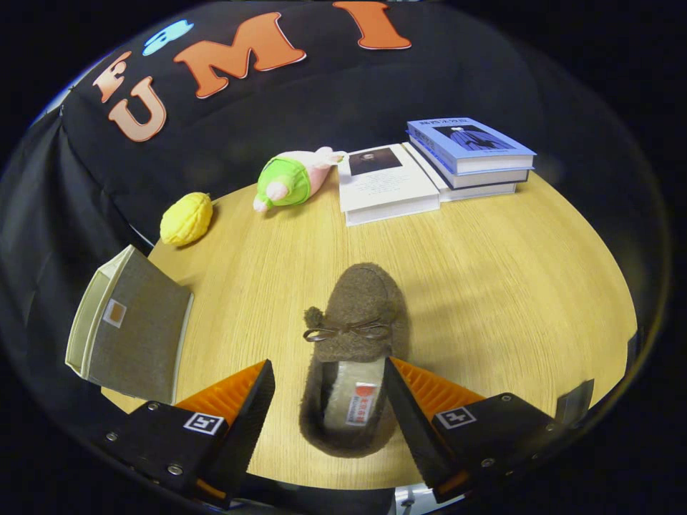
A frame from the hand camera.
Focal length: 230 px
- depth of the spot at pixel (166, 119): 48 centimeters
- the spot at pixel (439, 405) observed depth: 8 centimeters
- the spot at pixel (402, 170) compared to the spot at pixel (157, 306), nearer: the spot at pixel (157, 306)
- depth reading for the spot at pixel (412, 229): 34 centimeters
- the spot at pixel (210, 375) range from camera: 26 centimeters
